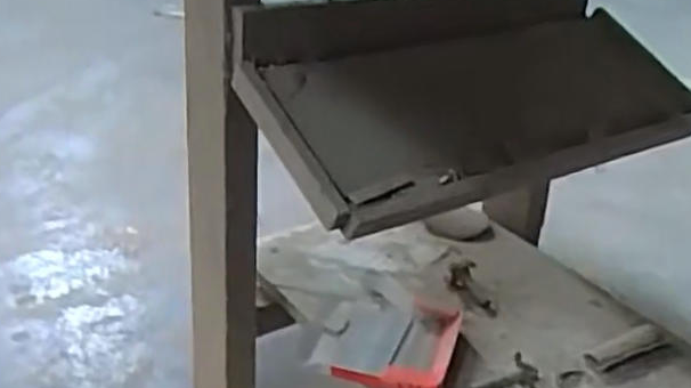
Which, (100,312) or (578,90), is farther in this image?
(100,312)

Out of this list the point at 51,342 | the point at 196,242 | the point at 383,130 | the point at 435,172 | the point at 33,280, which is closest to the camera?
the point at 435,172

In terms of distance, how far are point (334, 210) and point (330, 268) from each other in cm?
35.7

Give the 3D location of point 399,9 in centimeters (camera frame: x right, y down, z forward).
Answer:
(5.4, -18.5, 82.4)

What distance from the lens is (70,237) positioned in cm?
141.5

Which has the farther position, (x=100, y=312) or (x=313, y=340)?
(x=100, y=312)

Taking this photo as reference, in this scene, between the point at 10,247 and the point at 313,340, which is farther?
the point at 10,247

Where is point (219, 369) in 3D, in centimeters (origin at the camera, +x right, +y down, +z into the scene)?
(-14.7, 20.4, 96.0)

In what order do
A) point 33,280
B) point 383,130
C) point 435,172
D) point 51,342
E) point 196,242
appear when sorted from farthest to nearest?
point 33,280
point 51,342
point 196,242
point 383,130
point 435,172

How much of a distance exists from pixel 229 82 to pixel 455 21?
0.874ft

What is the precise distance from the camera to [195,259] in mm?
953

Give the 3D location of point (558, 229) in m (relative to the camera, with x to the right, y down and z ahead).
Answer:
(0.385, 0.064, 1.532)

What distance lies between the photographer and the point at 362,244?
1.04 meters

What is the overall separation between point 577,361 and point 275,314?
1.106ft

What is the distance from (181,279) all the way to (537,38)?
704 mm

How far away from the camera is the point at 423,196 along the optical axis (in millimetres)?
687

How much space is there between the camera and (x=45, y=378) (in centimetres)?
103.9

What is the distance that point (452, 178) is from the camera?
71.8 cm

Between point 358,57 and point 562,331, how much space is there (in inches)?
15.01

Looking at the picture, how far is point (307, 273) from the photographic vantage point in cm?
99.8

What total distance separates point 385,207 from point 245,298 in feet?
0.99

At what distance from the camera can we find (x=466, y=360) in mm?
868

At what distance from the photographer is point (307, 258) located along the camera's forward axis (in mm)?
1025
